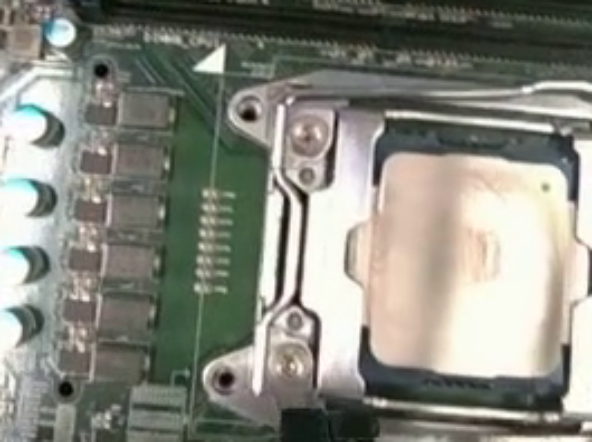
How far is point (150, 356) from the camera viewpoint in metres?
0.184

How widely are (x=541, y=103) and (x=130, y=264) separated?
0.092 meters

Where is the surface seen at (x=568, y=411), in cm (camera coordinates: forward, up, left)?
(18.3, -3.7, -5.4)

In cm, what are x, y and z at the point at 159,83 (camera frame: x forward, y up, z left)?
(18.5, 2.9, 2.9)

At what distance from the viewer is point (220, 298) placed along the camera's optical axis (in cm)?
18.5

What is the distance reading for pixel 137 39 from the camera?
0.607 feet

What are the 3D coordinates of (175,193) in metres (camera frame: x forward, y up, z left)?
(0.185, 0.006, 0.025)

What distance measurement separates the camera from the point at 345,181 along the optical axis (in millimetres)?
181

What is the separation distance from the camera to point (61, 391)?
183 millimetres

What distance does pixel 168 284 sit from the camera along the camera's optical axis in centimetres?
18.5

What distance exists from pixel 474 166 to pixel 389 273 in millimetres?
28

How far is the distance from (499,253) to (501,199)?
11 millimetres

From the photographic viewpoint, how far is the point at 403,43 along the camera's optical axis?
7.37 inches

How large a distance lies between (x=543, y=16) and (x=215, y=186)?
0.261ft

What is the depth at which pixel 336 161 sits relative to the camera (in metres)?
0.182

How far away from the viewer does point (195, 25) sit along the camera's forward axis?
7.20 inches

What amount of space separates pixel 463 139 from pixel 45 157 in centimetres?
8.8

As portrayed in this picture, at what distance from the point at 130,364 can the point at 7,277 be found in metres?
0.030
